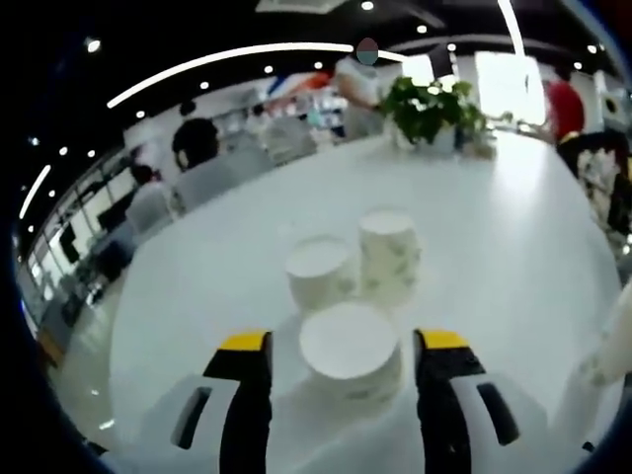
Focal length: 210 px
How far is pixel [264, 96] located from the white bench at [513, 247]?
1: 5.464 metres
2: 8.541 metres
1: 5.464 metres
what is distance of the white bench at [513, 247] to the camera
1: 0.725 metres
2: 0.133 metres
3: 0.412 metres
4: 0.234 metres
4: 0.234 metres
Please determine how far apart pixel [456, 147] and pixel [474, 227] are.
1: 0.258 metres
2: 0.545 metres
2: 0.545 metres
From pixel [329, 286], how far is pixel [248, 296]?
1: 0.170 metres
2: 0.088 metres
1: 0.170 metres
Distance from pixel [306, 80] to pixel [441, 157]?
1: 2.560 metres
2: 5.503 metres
2: 5.503 metres
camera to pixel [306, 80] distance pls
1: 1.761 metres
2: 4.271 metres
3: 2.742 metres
2: 4.271 metres
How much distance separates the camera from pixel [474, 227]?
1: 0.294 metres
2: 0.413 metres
1: 0.294 metres
